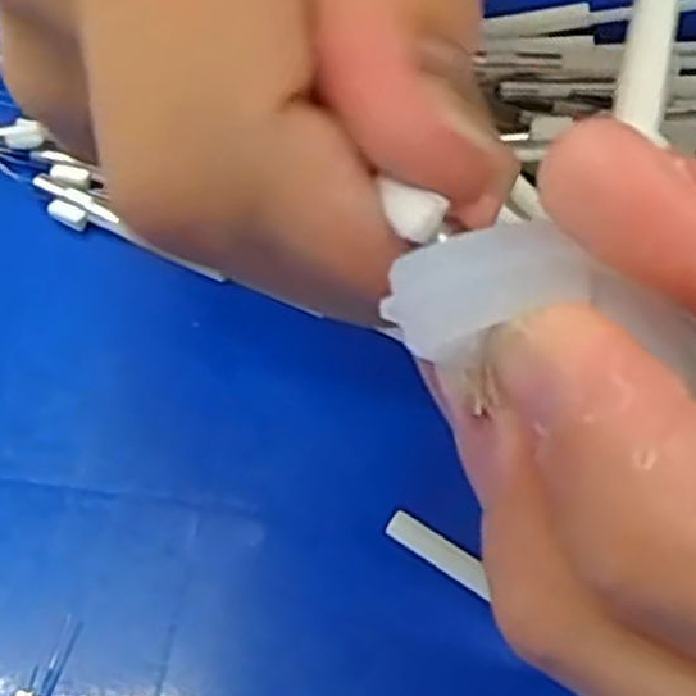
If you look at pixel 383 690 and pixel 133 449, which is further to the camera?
pixel 133 449

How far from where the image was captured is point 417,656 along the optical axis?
0.551 ft

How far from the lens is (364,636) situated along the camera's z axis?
0.556ft

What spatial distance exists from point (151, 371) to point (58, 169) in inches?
2.07

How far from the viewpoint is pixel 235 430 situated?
0.186 meters

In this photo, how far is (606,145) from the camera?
0.264 feet

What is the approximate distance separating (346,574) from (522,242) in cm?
10.3

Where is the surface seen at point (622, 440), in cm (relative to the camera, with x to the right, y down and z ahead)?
(2.1, 0.7, 7.5)

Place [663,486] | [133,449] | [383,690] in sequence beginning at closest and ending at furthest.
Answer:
[663,486] → [383,690] → [133,449]

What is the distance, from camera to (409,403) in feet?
0.592

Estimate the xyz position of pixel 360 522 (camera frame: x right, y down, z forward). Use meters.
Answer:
(0.002, 0.031, 0.177)

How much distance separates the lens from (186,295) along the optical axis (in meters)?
0.201

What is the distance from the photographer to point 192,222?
0.093m

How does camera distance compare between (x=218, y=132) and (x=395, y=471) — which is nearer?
(x=218, y=132)

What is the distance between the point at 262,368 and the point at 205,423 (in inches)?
0.60

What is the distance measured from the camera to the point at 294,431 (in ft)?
0.604

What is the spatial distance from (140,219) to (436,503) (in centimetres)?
9.8

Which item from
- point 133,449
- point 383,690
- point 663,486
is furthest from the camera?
point 133,449

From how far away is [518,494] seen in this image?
0.291 ft

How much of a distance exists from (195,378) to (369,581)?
0.052 m

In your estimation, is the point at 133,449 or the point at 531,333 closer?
the point at 531,333

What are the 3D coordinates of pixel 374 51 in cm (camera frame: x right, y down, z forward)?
(0.3, -2.8, 9.4)
